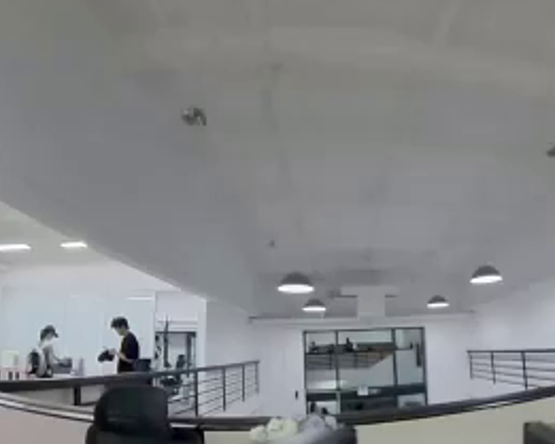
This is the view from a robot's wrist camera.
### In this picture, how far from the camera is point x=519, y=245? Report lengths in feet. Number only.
14.4

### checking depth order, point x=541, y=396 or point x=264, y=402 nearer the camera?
point x=541, y=396

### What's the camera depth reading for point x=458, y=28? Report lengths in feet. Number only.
6.9

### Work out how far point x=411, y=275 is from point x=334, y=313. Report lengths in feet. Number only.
6.5

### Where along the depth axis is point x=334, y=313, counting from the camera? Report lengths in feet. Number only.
23.5

